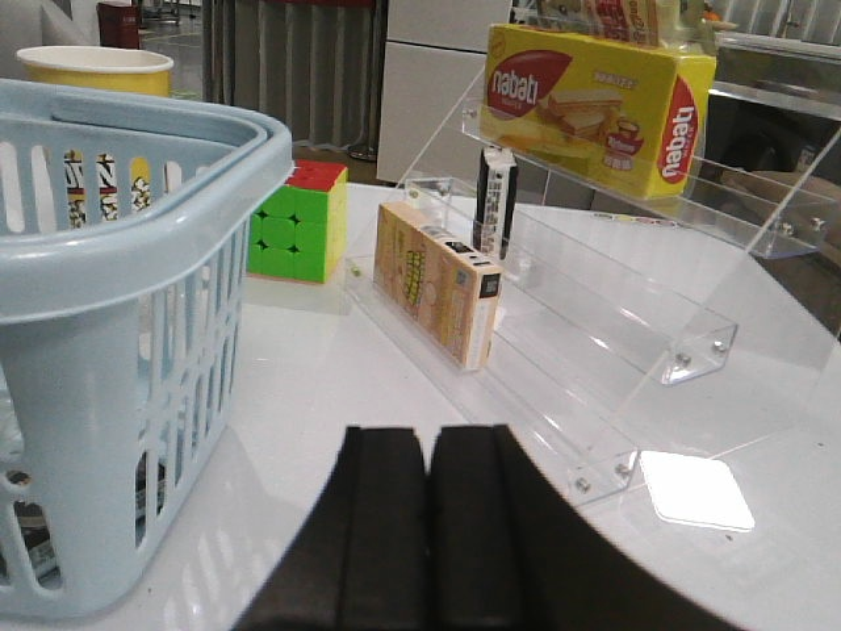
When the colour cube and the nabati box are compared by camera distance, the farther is the colour cube.
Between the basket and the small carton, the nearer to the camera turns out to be the basket.
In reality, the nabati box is 9.1 cm wide.
